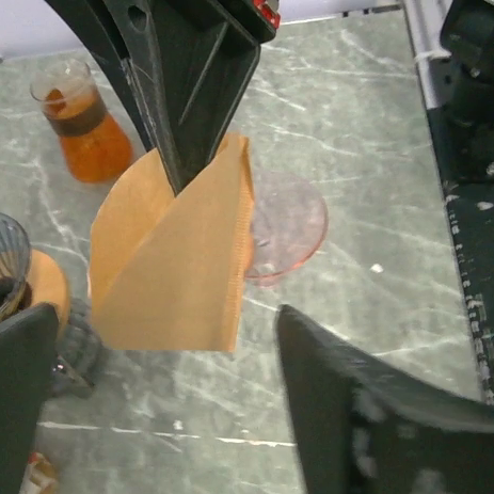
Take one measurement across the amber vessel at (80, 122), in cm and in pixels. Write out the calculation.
Actual size ≈ 6.4 cm
Endpoints: (58, 134), (107, 109)
Size in the image = √((107 − 58)² + (134 − 109)²) = 55 px
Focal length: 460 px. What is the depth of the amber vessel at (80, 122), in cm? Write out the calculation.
Distance = focal length × actual size / size in the image = 460 × 6.4 / 55 = 53.5 cm
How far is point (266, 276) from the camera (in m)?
0.478
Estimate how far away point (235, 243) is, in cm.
20.7
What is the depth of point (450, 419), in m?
0.061
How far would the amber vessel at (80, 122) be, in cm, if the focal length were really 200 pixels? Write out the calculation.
Distance = focal length × actual size / size in the image = 200 × 6.4 / 55 = 23.3 cm
